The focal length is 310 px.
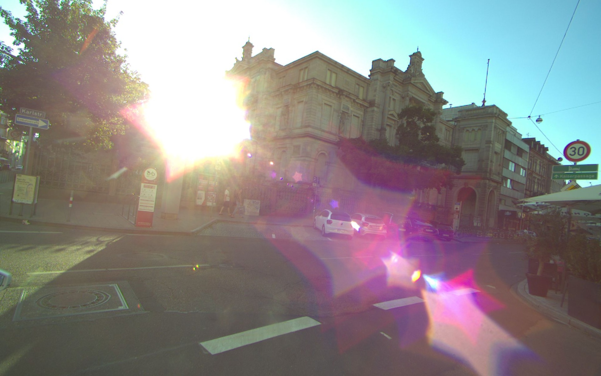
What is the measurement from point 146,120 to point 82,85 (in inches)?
1493

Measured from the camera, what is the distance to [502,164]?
162 ft

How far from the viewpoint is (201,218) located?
1599cm

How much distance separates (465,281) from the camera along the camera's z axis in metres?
8.90

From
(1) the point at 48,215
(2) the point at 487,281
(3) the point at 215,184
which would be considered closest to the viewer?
(2) the point at 487,281

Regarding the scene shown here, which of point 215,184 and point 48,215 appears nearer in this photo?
point 48,215

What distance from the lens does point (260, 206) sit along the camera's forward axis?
23.1 meters

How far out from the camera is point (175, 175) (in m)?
13.7

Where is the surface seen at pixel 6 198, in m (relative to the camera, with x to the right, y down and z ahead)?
(-13.05, 0.07, 13.65)

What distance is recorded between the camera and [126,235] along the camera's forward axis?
31.1ft

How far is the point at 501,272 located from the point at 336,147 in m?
24.2

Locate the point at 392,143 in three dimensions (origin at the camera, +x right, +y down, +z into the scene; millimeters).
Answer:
(11559, -6517, 39186)

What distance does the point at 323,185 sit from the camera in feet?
111

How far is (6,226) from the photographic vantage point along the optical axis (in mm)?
8544

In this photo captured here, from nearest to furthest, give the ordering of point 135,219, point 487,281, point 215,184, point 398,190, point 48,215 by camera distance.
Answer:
point 487,281
point 48,215
point 135,219
point 215,184
point 398,190

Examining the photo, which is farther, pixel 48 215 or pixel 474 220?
pixel 474 220

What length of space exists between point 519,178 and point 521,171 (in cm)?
144

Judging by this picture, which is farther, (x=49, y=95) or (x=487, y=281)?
(x=49, y=95)

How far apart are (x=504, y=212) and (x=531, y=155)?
59.0ft

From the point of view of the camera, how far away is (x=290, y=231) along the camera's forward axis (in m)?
17.1

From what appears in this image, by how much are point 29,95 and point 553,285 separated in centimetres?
2193

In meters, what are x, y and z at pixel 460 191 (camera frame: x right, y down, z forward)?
(27.46, -0.75, 53.42)

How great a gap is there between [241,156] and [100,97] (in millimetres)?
24272
